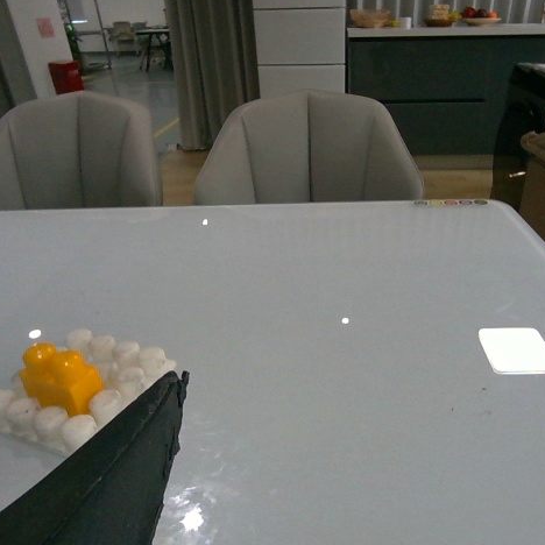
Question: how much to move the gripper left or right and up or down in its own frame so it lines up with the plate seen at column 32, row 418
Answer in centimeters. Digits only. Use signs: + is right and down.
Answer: (-25.7, 24.1)

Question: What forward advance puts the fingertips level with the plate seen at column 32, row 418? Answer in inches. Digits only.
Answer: 8.0

